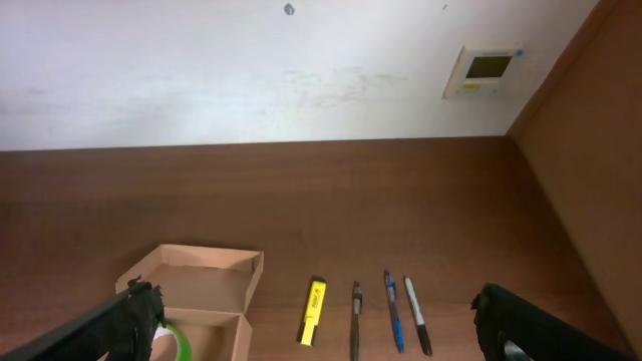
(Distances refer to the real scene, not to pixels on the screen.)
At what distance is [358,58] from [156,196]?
0.531m

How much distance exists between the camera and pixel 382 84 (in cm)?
71.5

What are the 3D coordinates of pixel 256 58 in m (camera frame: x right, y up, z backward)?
(-0.122, 0.239, -0.643)

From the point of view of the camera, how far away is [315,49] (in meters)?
0.637

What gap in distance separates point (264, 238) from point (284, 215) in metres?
0.068

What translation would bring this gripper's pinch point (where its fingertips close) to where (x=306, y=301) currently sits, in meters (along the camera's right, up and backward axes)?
(-0.021, -0.189, -0.501)

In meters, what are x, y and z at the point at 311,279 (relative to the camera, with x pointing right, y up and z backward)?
(-0.012, -0.190, -0.621)

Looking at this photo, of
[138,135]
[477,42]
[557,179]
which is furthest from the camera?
[138,135]

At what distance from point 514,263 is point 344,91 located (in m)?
0.500

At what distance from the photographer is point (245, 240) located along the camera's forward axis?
66.8 centimetres

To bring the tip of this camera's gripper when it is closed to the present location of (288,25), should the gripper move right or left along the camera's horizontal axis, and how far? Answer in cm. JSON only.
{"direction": "left", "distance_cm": 5.4}

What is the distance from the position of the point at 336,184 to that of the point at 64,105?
62.0 cm

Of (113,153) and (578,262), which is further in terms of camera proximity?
(113,153)

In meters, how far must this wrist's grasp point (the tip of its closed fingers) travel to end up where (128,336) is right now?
0.049

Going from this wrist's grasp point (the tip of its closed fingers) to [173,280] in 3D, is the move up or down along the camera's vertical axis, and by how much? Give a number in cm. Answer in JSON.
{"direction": "down", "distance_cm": 13.9}

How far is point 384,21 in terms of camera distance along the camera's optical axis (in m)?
0.599

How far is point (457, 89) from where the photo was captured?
729 millimetres

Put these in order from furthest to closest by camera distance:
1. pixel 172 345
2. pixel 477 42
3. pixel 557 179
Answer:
pixel 557 179, pixel 477 42, pixel 172 345

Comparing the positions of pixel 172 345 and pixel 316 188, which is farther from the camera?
pixel 316 188

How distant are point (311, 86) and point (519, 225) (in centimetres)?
54.3

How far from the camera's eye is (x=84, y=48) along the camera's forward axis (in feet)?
1.973

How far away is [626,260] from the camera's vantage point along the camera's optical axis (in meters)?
0.570

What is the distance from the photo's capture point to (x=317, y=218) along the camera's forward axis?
70.3cm

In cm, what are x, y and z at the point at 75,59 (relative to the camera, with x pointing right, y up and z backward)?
(-46.3, 22.9, -61.6)

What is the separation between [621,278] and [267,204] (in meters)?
0.684

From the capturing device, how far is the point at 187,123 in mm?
769
